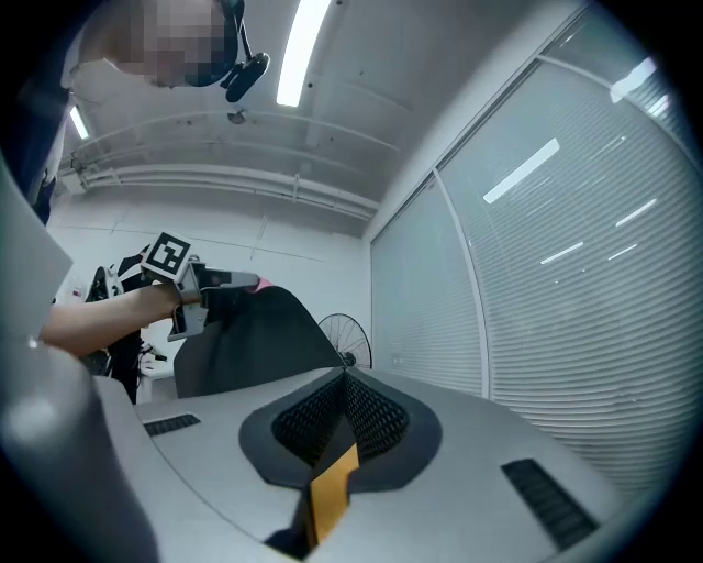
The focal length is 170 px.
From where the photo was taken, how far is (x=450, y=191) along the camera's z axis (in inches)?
33.50

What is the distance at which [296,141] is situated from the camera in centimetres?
168.3

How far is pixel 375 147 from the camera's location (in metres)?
1.75

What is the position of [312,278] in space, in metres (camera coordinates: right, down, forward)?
(-0.414, -0.077, 1.746)

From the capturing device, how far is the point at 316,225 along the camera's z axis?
2.02 metres

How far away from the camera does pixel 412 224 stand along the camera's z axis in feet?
3.95

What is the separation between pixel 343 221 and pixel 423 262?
1.49 metres

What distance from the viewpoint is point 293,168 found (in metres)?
1.98

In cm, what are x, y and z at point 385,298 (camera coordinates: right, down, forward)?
(29.2, 10.9, 141.6)

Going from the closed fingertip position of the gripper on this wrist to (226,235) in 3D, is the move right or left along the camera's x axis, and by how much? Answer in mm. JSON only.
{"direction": "left", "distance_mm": 1375}

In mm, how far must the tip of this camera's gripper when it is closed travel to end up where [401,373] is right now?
1128

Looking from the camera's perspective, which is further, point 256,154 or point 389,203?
point 256,154

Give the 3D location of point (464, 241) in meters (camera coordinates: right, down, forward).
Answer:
(0.583, -0.231, 0.748)

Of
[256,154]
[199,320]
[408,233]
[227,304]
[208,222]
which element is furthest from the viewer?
[256,154]

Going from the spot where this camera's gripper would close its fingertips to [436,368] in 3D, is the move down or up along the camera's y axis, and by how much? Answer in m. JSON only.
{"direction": "down", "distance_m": 0.393}

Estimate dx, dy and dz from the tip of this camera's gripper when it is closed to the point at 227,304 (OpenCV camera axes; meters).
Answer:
(-0.217, -0.020, 0.154)

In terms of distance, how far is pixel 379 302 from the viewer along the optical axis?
1492 mm

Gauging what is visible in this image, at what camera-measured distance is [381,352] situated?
1.31 meters

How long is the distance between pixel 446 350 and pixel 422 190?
1128 millimetres

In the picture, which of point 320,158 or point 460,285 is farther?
point 320,158

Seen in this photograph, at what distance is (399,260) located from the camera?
131.1 centimetres

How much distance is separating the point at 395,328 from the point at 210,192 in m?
2.70

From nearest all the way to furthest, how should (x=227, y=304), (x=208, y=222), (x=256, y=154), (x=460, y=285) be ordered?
(x=227, y=304) < (x=460, y=285) < (x=208, y=222) < (x=256, y=154)

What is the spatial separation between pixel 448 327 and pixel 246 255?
1.88m

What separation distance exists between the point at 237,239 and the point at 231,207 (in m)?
0.51

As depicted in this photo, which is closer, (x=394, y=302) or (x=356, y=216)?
(x=394, y=302)

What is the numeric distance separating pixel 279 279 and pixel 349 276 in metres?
0.77
